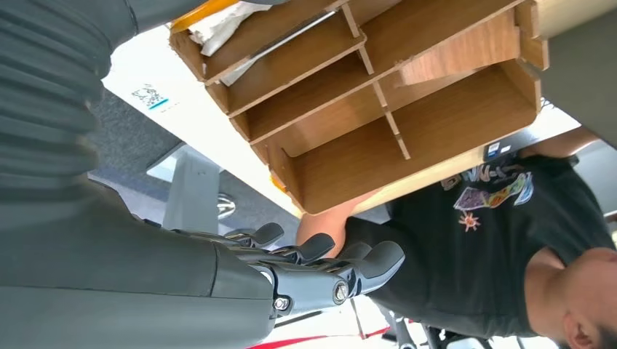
Looking through the camera, the point at column 501, row 249 is about 58 cm away.
Looking through the camera, the point at column 295, row 43 is about 22 cm away.
Looking through the camera, the point at column 523, row 280 is about 56 cm away.
Looking through the camera, the point at column 490, row 279 is about 57 cm away.
Looking through the camera, the point at column 519, row 286 is about 55 cm away.
Looking through the camera, the point at column 496, row 315 is about 56 cm away.
The distance of the point at column 537, row 217 from the point at column 490, row 279 is about 15 cm.
From the viewpoint of this photo, the point at column 537, row 217 is 59 cm away.
